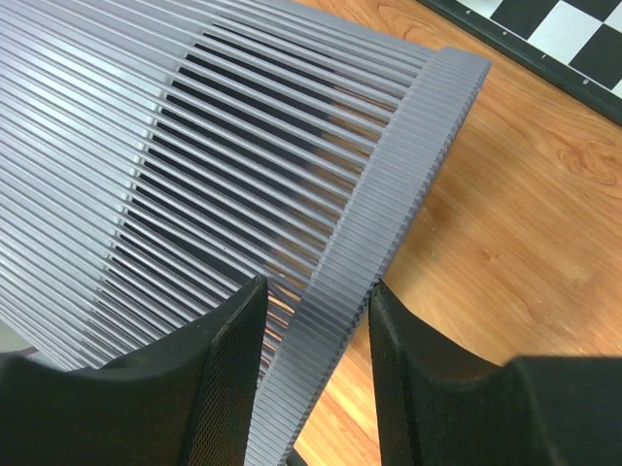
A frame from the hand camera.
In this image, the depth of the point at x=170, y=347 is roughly 8.5 cm.
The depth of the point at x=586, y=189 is 30.5 cm.
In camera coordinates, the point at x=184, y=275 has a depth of 15.2 cm.
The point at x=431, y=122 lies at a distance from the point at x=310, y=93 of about 4.1 cm.
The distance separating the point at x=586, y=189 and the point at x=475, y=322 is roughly 13.4 cm.
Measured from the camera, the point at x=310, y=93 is 14.0 cm away.
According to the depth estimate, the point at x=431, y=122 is 12.9 cm from the camera.
